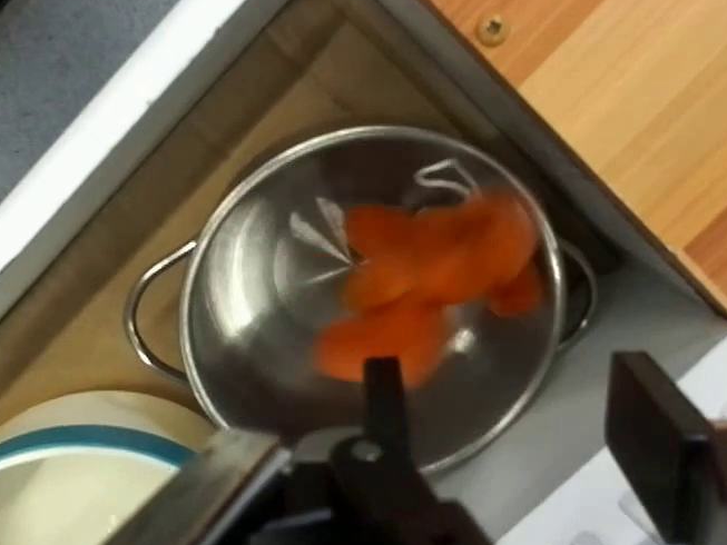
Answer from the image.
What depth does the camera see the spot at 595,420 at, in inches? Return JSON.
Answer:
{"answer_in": 9}
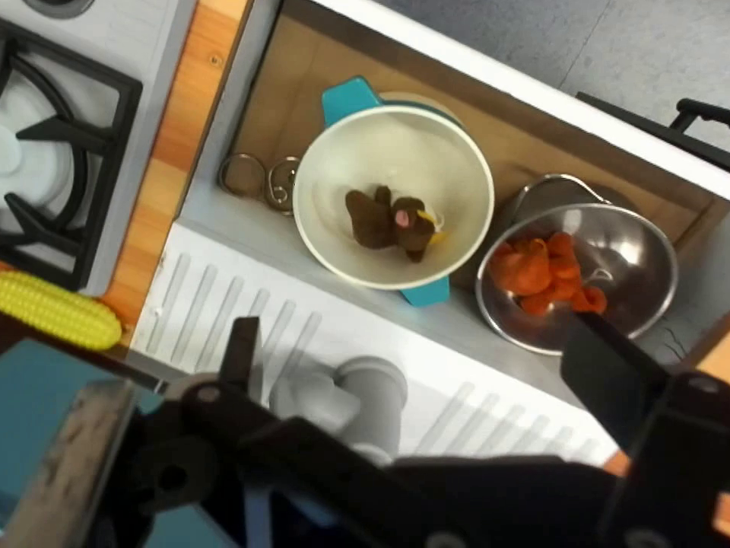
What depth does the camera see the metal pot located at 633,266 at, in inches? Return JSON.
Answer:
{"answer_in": 15}
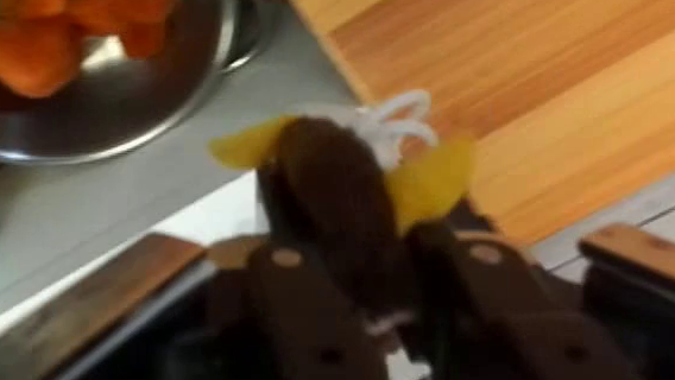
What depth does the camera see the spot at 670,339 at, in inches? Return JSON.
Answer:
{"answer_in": 5}
